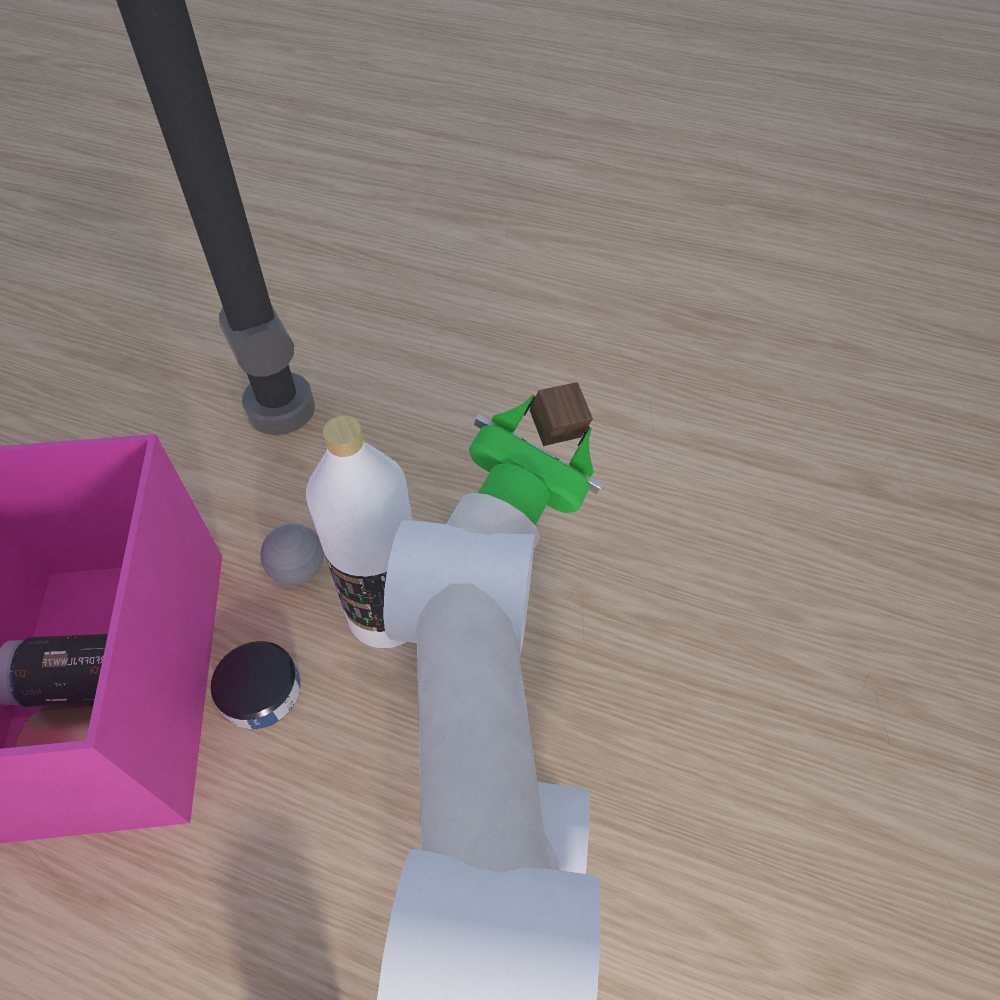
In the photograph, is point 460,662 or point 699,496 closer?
point 460,662

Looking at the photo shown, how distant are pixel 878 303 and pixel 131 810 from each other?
1171 mm

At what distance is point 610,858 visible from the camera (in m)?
0.729

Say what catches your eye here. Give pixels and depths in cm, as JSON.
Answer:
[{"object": "bottle", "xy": [358, 523], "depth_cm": 66.2}, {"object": "ball", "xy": [292, 554], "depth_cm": 84.8}]

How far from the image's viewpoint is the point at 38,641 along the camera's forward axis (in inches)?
29.60

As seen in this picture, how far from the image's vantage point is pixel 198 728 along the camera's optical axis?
0.791 m

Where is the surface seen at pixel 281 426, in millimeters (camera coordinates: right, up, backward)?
(-282, 95, -1013)

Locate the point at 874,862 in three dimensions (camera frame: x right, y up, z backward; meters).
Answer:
(0.348, -0.336, -0.728)

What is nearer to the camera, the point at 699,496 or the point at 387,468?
the point at 387,468

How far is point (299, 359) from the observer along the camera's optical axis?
3.646ft

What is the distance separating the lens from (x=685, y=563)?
916mm

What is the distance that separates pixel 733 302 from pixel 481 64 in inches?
32.79

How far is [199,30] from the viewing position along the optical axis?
1699 mm

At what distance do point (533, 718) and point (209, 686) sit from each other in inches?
13.49

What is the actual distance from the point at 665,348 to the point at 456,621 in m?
0.681

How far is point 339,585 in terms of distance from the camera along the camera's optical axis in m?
0.765

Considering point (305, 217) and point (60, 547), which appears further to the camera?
point (305, 217)

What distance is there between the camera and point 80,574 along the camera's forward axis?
90.3 cm
